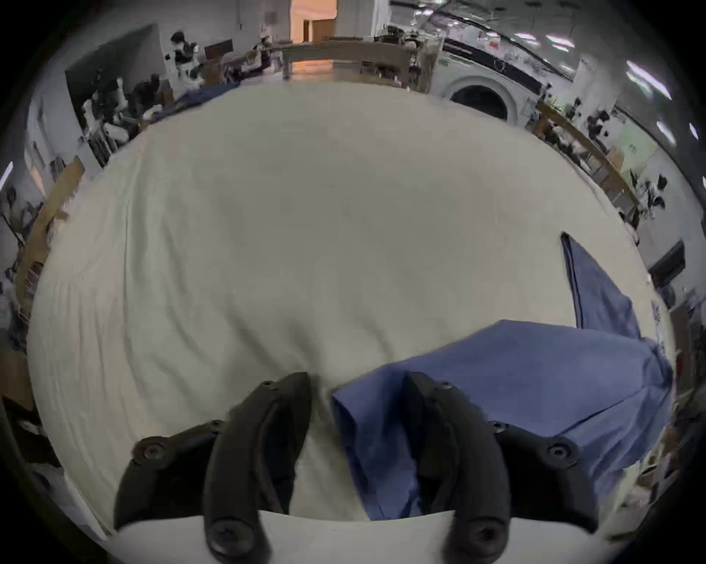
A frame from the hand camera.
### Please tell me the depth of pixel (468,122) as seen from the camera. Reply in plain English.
Pixel (468,122) is at a depth of 33.3 cm.

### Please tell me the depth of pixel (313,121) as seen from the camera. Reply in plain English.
Pixel (313,121) is at a depth of 25.9 cm.

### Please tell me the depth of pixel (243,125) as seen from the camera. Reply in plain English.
Pixel (243,125) is at a depth of 25.2 cm.

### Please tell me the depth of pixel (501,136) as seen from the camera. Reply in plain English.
Pixel (501,136) is at a depth of 33.1 cm.

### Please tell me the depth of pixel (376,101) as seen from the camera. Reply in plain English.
Pixel (376,101) is at a depth of 31.9 cm.

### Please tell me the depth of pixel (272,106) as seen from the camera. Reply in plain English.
Pixel (272,106) is at a depth of 29.0 cm.

